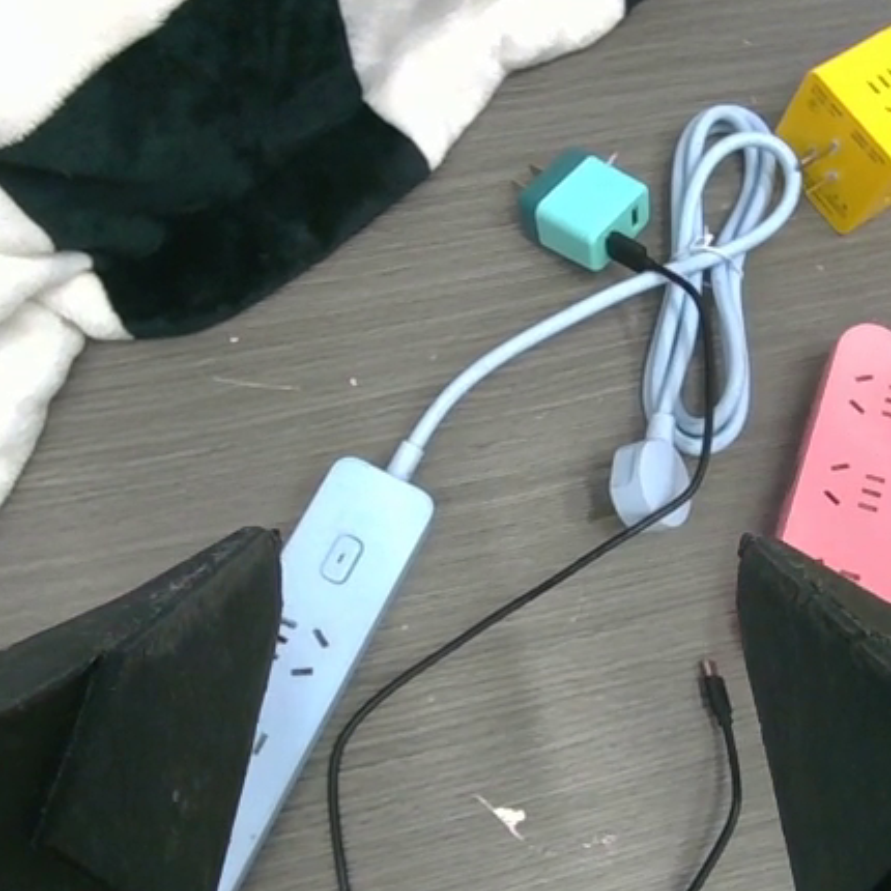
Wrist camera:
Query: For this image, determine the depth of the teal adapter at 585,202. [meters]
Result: 0.387 meters.
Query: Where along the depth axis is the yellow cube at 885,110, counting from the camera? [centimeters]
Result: 38.1 centimeters.
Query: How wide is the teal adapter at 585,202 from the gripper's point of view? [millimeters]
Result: 51 millimeters.
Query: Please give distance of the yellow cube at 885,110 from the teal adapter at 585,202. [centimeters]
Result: 13.4 centimeters.
